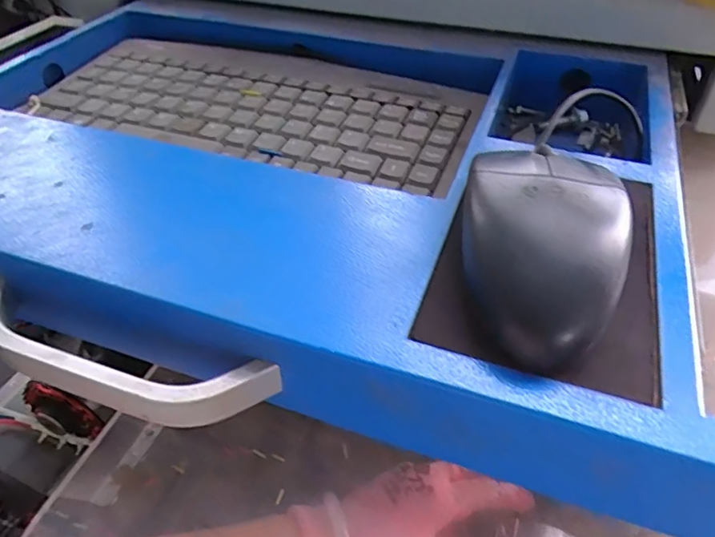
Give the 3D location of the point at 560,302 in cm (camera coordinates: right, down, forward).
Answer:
(6.5, 1.1, 17.0)

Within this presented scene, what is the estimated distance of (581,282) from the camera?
0.17 metres

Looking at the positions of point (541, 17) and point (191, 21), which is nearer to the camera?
point (541, 17)

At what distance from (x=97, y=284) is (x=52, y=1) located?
1.67 meters

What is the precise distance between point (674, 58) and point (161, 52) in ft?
1.18

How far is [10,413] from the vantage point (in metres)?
0.50

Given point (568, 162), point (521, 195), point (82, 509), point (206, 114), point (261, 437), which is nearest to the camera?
point (521, 195)

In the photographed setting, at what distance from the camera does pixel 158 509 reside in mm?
493

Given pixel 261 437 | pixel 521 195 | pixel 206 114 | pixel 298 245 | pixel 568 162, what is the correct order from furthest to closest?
pixel 261 437, pixel 206 114, pixel 298 245, pixel 568 162, pixel 521 195

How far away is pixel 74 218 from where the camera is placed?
225 mm

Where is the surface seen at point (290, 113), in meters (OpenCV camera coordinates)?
(-0.042, -0.097, 0.333)

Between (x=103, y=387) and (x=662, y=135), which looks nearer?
(x=103, y=387)

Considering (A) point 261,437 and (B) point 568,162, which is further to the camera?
(A) point 261,437

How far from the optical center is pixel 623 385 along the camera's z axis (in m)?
0.17

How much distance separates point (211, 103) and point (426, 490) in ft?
0.97

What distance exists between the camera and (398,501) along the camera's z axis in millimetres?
356

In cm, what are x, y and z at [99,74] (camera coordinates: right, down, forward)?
(-18.1, -13.6, 37.2)

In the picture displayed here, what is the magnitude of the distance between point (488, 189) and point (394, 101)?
6.73 inches

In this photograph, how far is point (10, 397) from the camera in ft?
1.69

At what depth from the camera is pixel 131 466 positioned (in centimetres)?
46.9

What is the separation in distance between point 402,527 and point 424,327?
230 millimetres

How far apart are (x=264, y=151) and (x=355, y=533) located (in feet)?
0.83

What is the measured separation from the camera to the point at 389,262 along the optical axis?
25.6cm
